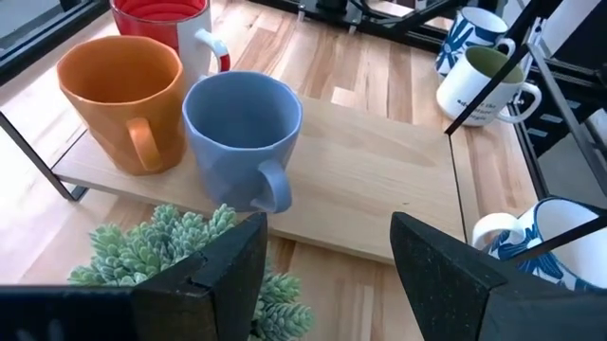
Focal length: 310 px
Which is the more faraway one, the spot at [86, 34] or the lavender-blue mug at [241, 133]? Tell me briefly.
The spot at [86, 34], by depth.
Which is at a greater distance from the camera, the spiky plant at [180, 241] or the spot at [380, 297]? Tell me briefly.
Looks like the spot at [380, 297].
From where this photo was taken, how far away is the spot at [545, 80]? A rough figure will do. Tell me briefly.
Roughly 265 millimetres.
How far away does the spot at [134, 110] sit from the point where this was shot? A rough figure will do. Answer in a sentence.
The depth is 216 millimetres.
